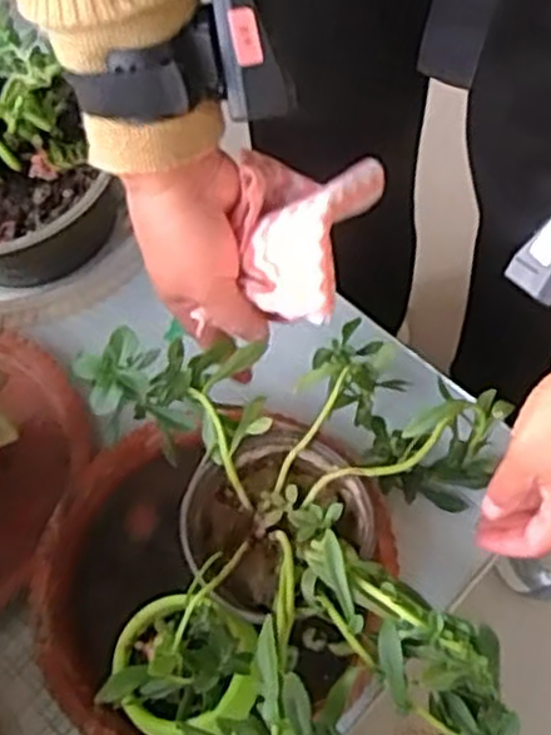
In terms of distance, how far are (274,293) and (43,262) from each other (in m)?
0.237

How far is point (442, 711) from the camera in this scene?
1.478 ft

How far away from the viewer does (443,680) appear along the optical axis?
1.379ft

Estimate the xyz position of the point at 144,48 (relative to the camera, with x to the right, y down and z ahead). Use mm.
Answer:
(-58, -145, 406)

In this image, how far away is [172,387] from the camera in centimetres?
49.8

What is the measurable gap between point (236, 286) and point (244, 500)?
119 mm

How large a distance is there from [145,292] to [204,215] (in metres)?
0.179

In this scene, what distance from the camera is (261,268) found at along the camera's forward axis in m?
0.477

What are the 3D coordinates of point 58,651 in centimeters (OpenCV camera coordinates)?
(-12.1, 16.1, 50.7)

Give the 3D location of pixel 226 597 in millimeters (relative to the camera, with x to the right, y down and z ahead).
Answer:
(-25, 120, 458)

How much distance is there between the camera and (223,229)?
47.1cm

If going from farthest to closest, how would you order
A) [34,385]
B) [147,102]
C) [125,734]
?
1. [34,385]
2. [125,734]
3. [147,102]

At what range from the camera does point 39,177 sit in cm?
60.1

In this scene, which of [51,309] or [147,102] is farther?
[51,309]

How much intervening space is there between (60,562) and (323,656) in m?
0.165

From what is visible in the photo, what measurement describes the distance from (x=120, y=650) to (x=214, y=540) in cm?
7.4

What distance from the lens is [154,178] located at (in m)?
0.443

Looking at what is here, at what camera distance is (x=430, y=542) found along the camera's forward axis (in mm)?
531

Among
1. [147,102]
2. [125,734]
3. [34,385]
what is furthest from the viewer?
[34,385]

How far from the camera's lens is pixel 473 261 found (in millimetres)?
869

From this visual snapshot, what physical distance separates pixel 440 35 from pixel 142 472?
31.3 cm

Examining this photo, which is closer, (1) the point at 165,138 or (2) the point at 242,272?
(1) the point at 165,138
